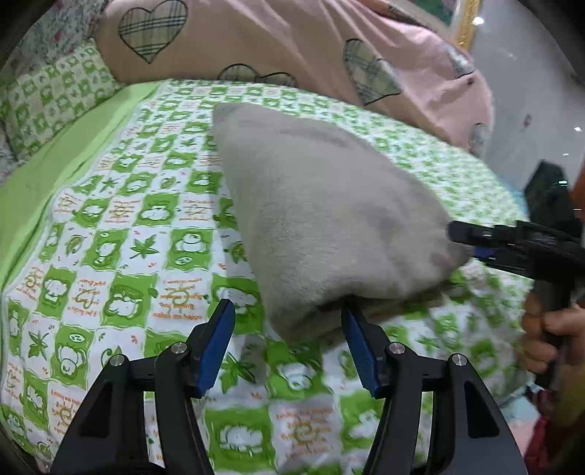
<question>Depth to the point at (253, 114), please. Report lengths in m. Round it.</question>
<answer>Estimated at 0.25 m.</answer>
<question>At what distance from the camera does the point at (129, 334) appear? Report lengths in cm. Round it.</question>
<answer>It's 11 cm away.</answer>
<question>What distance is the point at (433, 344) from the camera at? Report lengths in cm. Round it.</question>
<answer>It's roughly 16 cm from the lens.</answer>
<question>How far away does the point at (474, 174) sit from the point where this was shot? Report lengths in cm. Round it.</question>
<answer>Roughly 48 cm from the viewpoint.</answer>
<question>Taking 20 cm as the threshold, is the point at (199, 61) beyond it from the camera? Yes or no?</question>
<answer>yes</answer>
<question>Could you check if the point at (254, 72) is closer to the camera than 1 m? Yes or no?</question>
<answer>yes</answer>
